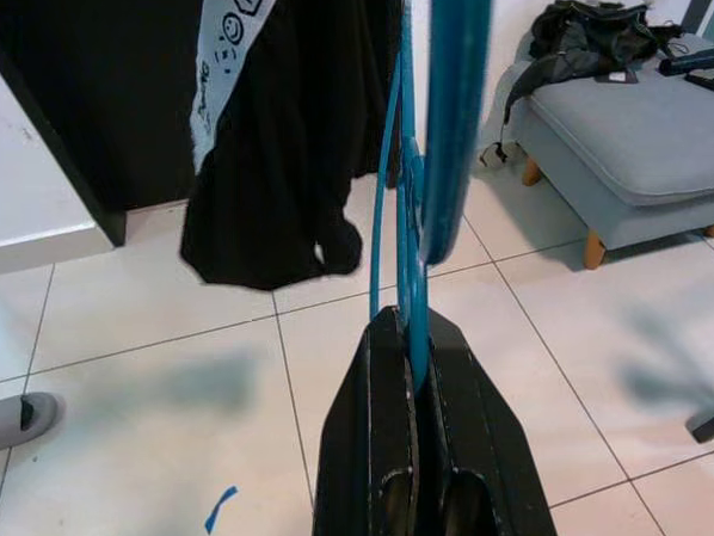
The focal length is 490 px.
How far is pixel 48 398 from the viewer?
99.5cm

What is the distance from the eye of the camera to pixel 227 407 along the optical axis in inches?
38.35

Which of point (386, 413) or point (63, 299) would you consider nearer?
point (386, 413)

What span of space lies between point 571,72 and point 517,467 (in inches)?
45.00

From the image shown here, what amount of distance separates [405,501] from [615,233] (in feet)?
3.401

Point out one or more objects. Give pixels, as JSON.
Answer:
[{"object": "garment", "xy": [284, 158]}, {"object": "blue wire hanger", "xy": [453, 122]}]

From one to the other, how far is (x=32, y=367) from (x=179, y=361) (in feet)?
1.062

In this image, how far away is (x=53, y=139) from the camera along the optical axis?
102.3cm

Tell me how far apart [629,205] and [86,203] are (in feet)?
3.879

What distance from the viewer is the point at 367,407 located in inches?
2.71

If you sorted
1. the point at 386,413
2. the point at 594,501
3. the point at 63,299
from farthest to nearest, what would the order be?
1. the point at 63,299
2. the point at 594,501
3. the point at 386,413

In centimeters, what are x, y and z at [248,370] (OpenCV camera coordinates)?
(-22.6, 21.4, 101.9)

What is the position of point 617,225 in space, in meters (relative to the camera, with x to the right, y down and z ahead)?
(0.516, -0.086, 0.934)

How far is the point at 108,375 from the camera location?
1033 millimetres

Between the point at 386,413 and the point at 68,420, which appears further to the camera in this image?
the point at 68,420

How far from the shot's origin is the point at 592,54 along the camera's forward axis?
1005 millimetres

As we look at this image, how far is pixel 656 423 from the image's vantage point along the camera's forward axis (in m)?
0.897

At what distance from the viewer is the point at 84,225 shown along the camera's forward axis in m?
1.184
